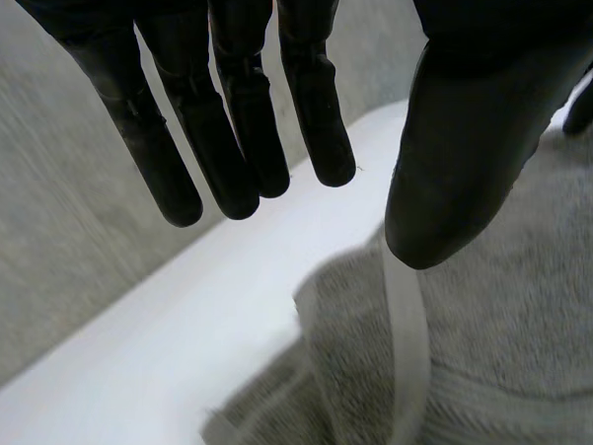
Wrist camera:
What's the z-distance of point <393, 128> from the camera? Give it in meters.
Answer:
It's 0.733 m away.
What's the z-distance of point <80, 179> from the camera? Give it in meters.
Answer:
It's 0.557 m away.
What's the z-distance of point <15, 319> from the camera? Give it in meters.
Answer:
It's 0.507 m away.
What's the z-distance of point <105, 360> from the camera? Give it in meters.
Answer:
It's 0.429 m away.
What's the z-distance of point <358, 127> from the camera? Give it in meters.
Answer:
It's 0.841 m away.
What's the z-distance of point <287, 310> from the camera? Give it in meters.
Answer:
It's 0.358 m away.
